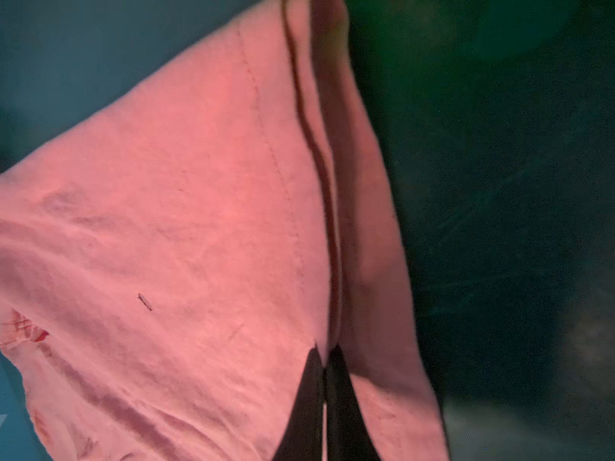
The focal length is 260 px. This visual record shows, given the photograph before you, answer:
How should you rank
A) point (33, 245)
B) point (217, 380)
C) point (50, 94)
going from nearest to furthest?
point (217, 380) < point (50, 94) < point (33, 245)

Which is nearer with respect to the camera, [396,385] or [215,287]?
[396,385]

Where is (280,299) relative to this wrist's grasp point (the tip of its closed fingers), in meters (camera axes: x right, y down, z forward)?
(-0.014, -0.021, 0.004)

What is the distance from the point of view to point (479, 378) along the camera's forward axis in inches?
2.93

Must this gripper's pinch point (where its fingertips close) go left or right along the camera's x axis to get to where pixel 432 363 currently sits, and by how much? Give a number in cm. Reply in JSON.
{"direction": "right", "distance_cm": 3.6}

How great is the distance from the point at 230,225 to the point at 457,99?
81mm

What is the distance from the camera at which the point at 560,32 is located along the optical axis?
4.7 cm

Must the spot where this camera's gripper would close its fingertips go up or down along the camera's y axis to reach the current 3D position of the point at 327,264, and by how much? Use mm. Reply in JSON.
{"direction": "up", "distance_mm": 36}

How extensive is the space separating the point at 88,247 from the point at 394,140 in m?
0.185

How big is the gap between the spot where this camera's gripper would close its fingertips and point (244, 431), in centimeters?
7.2

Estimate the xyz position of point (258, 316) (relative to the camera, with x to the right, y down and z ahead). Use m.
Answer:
(-0.020, 0.033, 0.109)

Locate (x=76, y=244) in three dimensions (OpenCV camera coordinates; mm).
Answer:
(-145, 8, 170)

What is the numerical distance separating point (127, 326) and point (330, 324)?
0.144m

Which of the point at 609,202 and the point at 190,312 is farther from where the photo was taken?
the point at 190,312

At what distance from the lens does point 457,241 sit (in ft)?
0.222

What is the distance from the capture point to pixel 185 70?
0.284 feet

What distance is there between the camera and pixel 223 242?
0.342 ft

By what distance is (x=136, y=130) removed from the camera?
11.0 centimetres

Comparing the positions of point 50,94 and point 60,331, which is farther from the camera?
point 60,331

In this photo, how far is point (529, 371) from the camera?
0.067 m

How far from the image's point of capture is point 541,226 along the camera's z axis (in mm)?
58

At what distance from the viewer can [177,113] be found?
9.4 cm

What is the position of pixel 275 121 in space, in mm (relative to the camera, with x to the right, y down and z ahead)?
(-9, -31, 78)

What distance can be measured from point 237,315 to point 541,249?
0.106 m

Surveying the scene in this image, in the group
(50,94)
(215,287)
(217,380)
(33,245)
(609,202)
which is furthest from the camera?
(33,245)

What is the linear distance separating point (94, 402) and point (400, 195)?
29.7 cm

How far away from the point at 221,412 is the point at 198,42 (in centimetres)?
15.7
